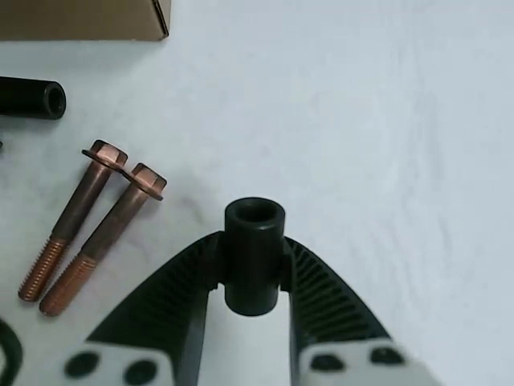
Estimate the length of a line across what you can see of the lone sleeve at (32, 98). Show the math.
Actual span ≈ 1.7 cm
Opposite edges: (31, 117), (34, 79)
Span in pixels = √((34 − 31)² + (117 − 79)²) = 38 px
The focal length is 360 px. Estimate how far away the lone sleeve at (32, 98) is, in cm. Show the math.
Depth = focal length × actual span / span in pixels = 360 × 1.7 / 38 = 16.1 cm
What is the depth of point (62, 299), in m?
0.153
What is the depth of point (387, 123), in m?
0.178
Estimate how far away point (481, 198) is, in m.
0.171
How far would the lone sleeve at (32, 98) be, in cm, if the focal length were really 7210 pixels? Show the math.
Depth = focal length × actual span / span in pixels = 7210 × 1.7 / 38 = 322.6 cm
